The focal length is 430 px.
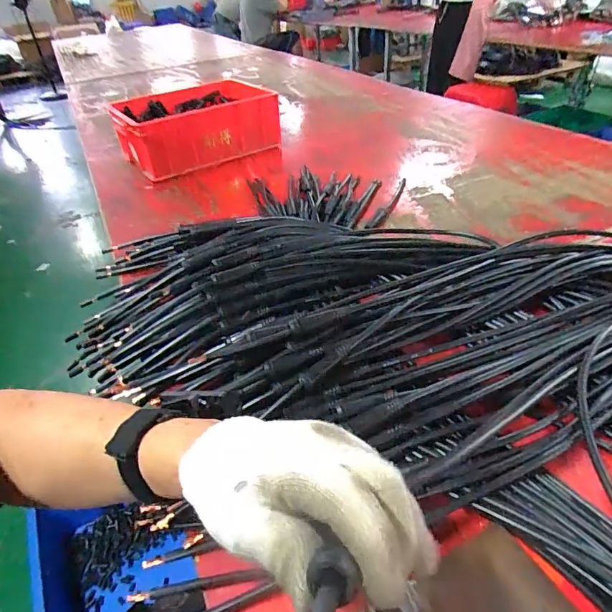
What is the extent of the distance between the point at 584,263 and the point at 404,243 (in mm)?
263

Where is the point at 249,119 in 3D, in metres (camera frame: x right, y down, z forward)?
(-0.153, -0.502, 1.156)

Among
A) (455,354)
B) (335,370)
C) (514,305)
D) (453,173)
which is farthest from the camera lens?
(453,173)

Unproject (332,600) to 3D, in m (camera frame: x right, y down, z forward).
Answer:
(0.011, 0.120, 0.176)

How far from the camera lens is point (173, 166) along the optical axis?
108.6 cm

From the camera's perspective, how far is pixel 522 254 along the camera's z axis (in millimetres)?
641

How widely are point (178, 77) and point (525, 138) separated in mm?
1671

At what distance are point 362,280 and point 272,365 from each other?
0.235 meters

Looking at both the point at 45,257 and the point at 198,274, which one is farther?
the point at 45,257

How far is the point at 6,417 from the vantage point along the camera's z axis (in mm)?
355

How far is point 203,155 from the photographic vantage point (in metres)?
1.103

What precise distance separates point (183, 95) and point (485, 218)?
939 millimetres

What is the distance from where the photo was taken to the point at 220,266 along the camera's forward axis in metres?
0.631

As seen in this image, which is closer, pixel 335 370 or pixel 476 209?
pixel 335 370

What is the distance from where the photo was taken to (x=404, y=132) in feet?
4.396

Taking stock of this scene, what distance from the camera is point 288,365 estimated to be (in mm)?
486

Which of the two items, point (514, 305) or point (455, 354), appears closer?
point (455, 354)

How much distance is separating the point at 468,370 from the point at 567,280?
0.259 m

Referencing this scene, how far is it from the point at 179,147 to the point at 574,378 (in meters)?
0.978

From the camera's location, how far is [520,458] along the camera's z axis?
416 millimetres

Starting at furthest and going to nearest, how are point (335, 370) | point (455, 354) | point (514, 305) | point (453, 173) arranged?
point (453, 173)
point (514, 305)
point (455, 354)
point (335, 370)

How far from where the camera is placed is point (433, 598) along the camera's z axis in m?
0.351

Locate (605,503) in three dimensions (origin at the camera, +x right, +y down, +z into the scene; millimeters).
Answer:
(293, 193, 421)
